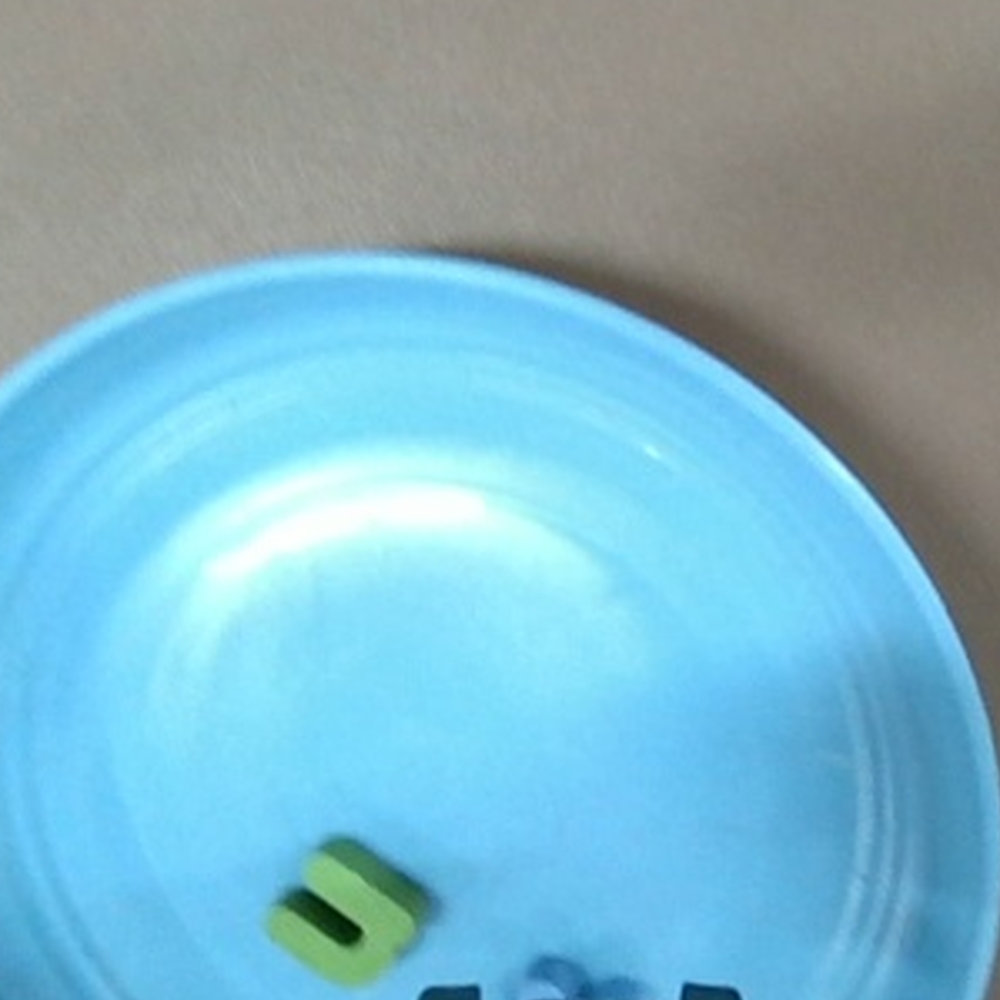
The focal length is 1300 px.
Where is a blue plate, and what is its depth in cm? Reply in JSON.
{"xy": [403, 553], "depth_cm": 22.6}
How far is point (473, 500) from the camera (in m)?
0.22
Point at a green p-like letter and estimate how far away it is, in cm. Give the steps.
Position in the image: (359, 908)
Opposite edges: (311, 964), (387, 863)
Span in the image = √((387 - 311)² + (964 - 863)²) = 126 px
True span ≈ 2.4 cm
Distance = focal length · true span / span in the image = 1300 · 2.4 / 126 = 24.8 cm
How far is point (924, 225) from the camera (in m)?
0.21
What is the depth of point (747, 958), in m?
0.24
